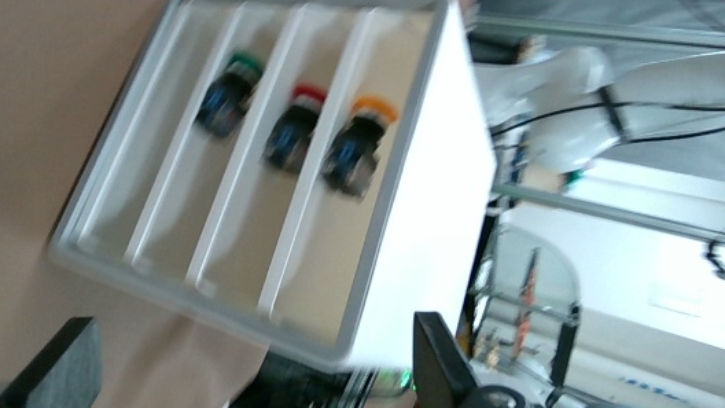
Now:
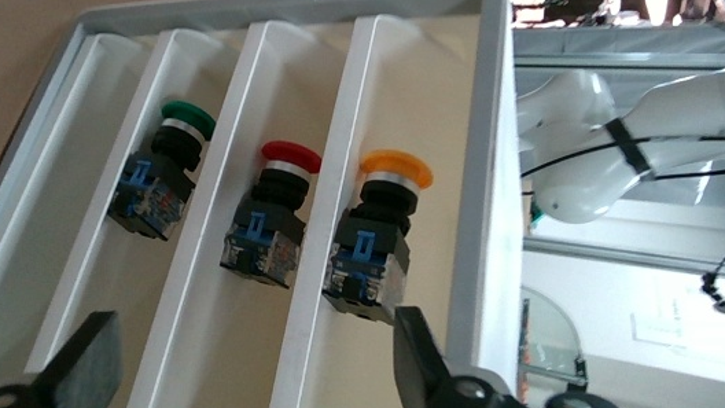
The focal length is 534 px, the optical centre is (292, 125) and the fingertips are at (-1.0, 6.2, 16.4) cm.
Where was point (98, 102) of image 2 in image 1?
[189, 47]
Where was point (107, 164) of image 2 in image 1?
[194, 90]
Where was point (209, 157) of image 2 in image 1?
[260, 89]
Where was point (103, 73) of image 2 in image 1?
[193, 27]
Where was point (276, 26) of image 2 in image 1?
[311, 7]
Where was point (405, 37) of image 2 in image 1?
[393, 22]
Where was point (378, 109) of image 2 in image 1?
[371, 68]
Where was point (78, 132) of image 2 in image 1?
[174, 67]
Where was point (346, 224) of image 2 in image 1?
[339, 137]
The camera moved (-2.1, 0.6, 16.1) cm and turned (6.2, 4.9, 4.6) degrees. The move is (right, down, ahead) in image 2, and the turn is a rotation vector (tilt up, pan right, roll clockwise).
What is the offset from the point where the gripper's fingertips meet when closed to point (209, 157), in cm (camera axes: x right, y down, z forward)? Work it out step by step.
In image 1: (260, 89)
Lens distortion: small
Corrected for the turn = (260, 89) rotated by (-6.2, -4.9, -4.6) degrees = (213, 151)
Shift in y = 151 − 157 = -6 px, too small to triangulate
Estimated depth ≈ 27.4 cm
Right of the camera = (x − centre x) × depth ÷ focal length = (209 − 292) × 27.4 ÷ 534 = -4.3 cm
Down from the camera = (y − centre y) × depth ÷ focal length = (157 − 125) × 27.4 ÷ 534 = 1.6 cm
From the fingertips = (right, down, depth) − fingertips = (-4.3, 1.6, 27.4) − (-1.0, 6.2, 16.4) = (-3.3, -4.6, 11.0) cm
Between the fingers? no
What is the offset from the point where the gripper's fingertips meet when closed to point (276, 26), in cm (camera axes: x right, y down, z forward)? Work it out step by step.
In image 1: (311, 7)
Lens distortion: small
Corrected for the turn = (311, 7) rotated by (-6.2, -4.9, -4.6) degrees = (258, 67)
Shift in y = 67 − 26 = 41 px
Pixels from centre = 67 − 125 = -58 px
Depth = (focal length × move down − pixels from centre × move ahead) ÷ shift = (534 × 0.6 − (-58) × 16.1) ÷ 41 = (320.4 − (-933.8)) ÷ 41 = 1254.2 ÷ 41 = 30.6 cm
Right of the camera = (x − centre x) × depth ÷ focal length = (276 − 292) × 30.6 ÷ 534 = -0.9 cm
Down from the camera = (y − centre y) × depth ÷ focal length = (26 − 125) × 30.6 ÷ 534 = -5.7 cm
From the fingertips = (right, down, depth) − fingertips = (-0.9, -5.7, 30.6) − (-1.0, 6.2, 16.4) = (0.1, -11.9, 14.2) cm
Between the fingers? no
